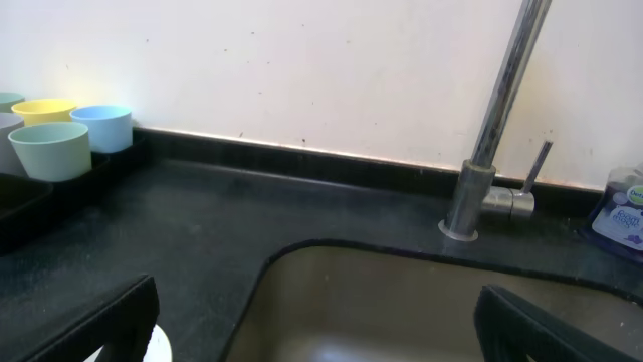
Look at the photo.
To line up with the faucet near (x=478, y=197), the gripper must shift right.
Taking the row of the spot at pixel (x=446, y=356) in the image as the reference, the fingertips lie above it.
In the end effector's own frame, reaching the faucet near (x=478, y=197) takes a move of 7.0 inches right, 4.7 inches down and 10.1 inches forward.
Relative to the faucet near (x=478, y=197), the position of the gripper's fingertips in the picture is lower.
